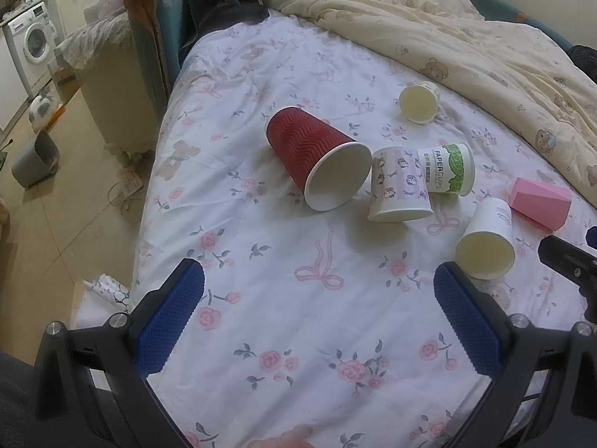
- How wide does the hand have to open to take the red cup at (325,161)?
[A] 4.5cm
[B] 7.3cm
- [B]
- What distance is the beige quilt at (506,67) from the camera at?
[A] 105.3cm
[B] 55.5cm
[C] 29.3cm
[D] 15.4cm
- [B]
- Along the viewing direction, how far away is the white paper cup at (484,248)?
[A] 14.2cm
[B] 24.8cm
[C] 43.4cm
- [B]
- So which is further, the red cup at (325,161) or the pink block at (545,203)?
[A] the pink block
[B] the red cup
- [A]
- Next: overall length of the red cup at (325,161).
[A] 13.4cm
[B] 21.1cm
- [A]
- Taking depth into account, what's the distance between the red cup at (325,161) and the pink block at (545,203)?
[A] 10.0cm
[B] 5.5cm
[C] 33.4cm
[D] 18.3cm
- [C]
